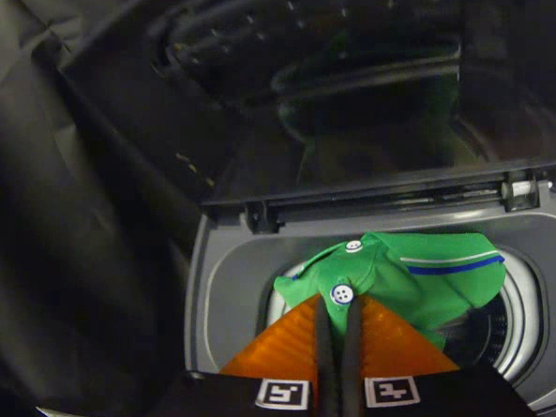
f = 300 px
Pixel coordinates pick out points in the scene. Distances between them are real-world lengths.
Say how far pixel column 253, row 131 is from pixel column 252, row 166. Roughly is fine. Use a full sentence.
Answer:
The actual distance between pixel column 253, row 131 and pixel column 252, row 166 is close to 0.04 m.
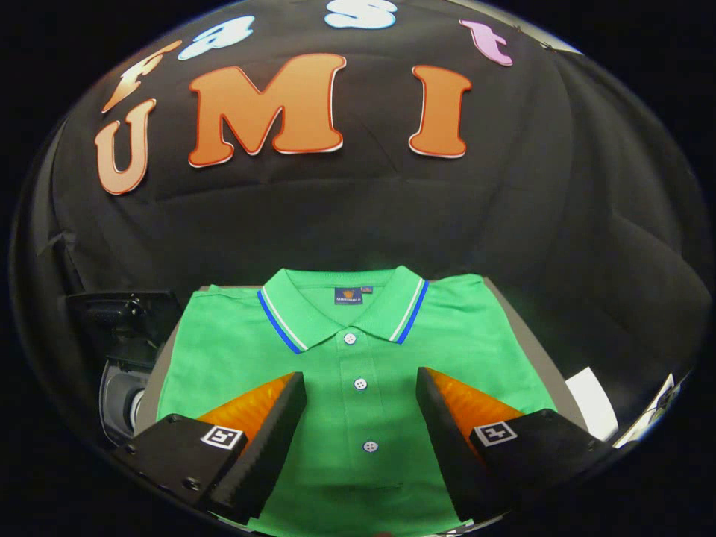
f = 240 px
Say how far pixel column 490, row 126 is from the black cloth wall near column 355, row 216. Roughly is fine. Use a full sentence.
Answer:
The actual distance between pixel column 490, row 126 and the black cloth wall near column 355, row 216 is close to 0.50 m.
